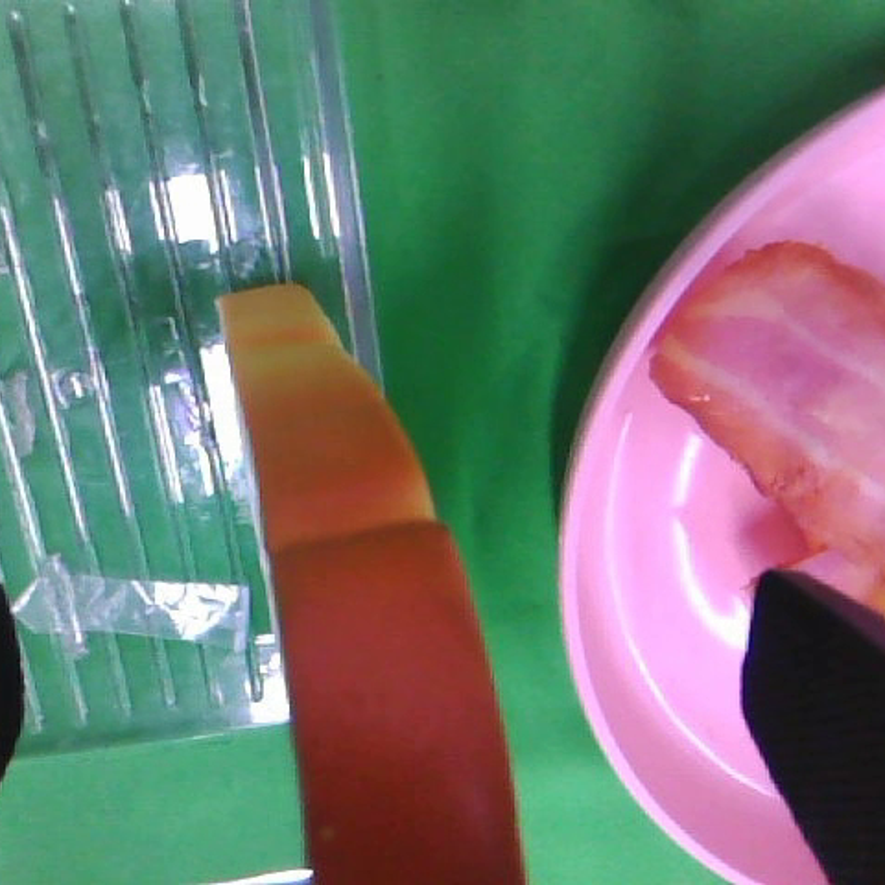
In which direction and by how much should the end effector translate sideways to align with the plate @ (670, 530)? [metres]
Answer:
Around 0.067 metres right.
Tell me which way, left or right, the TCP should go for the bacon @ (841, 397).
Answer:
Right!
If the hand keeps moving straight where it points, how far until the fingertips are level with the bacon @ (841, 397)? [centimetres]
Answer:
I'd say 6.8 centimetres.
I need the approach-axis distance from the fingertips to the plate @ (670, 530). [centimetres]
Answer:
8.2 centimetres forward.
